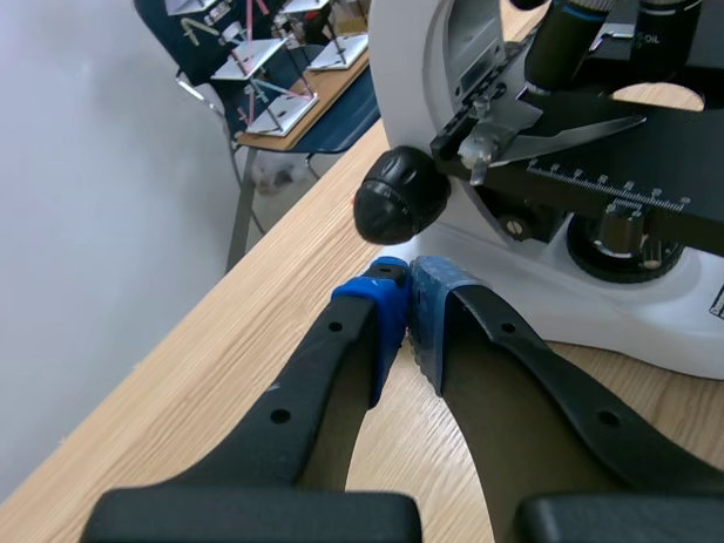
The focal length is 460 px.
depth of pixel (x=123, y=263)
123.3 centimetres
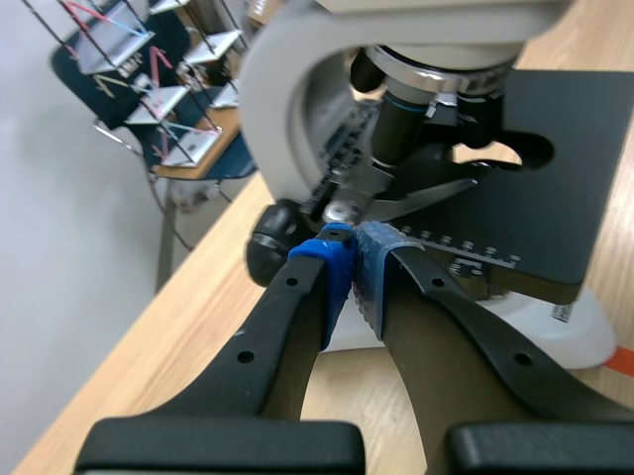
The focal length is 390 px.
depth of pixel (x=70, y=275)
118.0 centimetres
